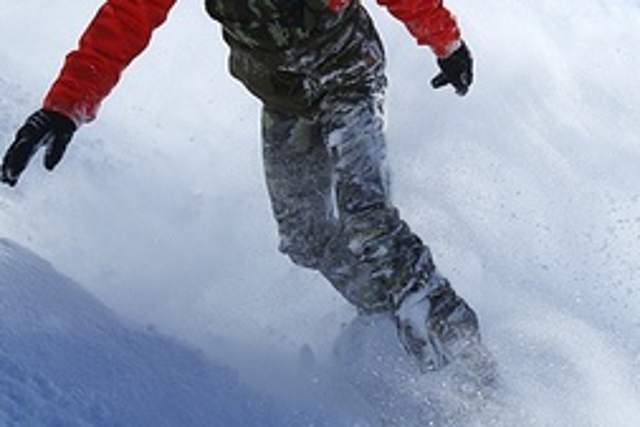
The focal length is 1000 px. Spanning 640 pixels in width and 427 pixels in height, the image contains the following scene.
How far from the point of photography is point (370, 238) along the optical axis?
14.0ft

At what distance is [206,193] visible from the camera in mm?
6025

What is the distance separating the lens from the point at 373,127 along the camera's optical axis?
438cm

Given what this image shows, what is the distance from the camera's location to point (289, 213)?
4.61m

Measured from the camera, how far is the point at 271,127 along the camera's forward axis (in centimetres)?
458

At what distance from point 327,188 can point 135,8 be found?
47.8 inches

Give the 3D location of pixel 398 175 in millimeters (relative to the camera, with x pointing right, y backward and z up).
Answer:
(555, -6954, 267)

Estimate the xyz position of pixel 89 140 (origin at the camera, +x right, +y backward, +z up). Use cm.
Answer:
(-137, -629, 46)

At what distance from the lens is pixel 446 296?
4250 millimetres

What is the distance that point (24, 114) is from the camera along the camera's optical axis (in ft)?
19.3

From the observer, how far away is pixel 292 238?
4.64m

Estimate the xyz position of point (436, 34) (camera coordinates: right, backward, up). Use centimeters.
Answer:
(59, -496, 91)

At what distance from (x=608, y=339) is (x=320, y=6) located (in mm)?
2619

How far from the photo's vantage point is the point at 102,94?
3.78m
